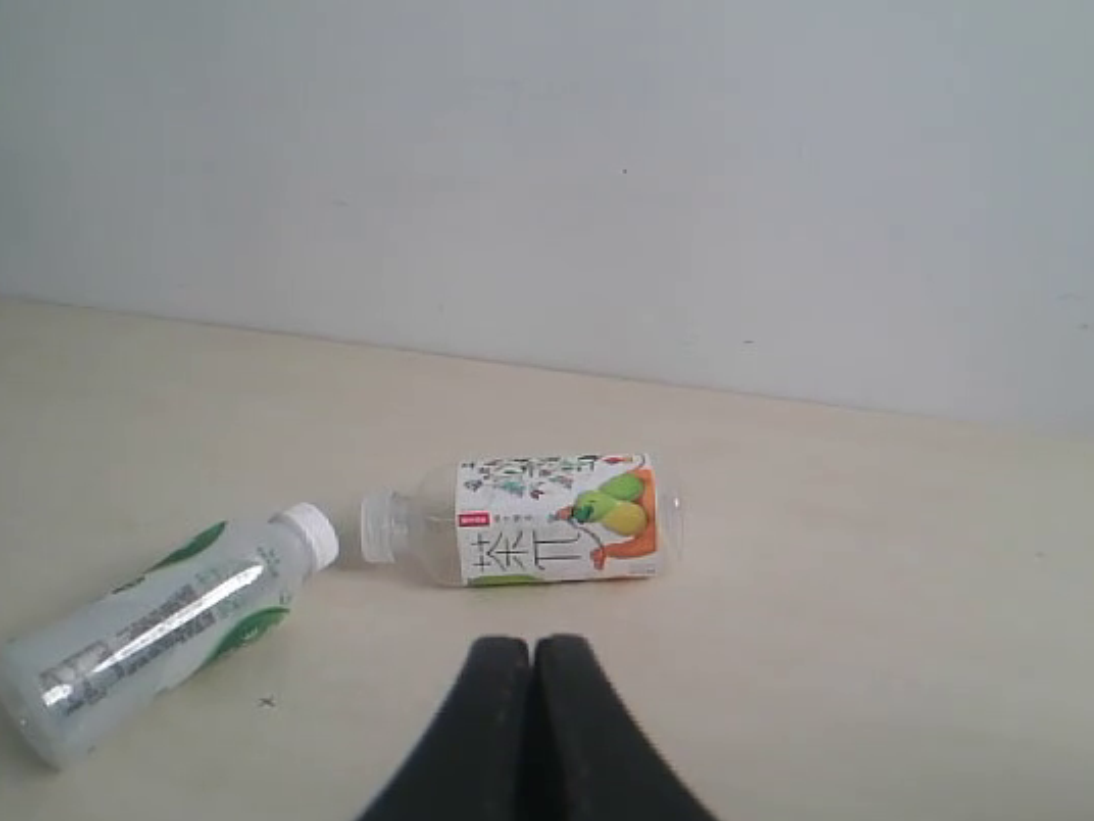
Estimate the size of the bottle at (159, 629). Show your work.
Real span ≈ 18.1 cm
Opposite edges: (12, 719), (330, 527)
Apparent span = √((330 − 12)² + (719 − 527)²) = 371 px
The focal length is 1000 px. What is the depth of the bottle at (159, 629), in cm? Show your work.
Depth = focal length × real span ÷ apparent span = 1000 × 18.1 ÷ 371 = 48.8 cm
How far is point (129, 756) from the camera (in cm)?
49.0
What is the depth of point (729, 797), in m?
0.456
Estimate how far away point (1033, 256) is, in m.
0.649
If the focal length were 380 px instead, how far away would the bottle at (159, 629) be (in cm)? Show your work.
Depth = focal length × real span ÷ apparent span = 380 × 18.1 ÷ 371 = 18.5 cm
